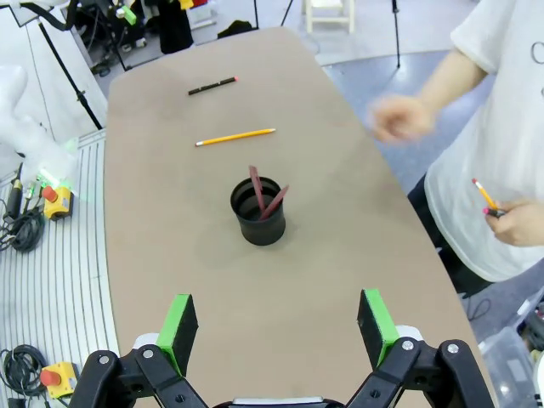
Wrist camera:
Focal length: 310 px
Q: delta depth the surface at (104, 37) vs the surface at (490, 81) in inches?
A: 22.6 inches farther.
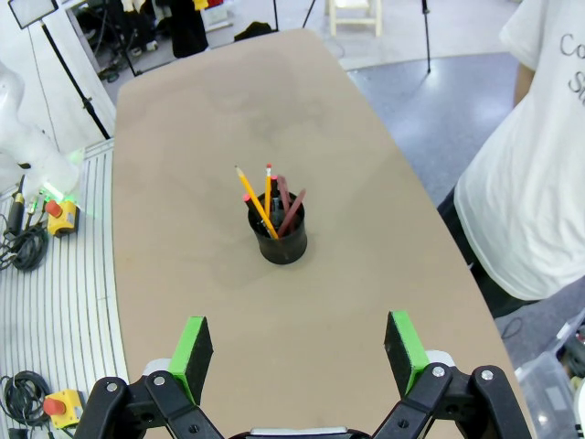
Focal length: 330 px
Q: delta depth the surface at (183, 191) vs the surface at (313, 314) in inches?
A: 5.1 inches farther.
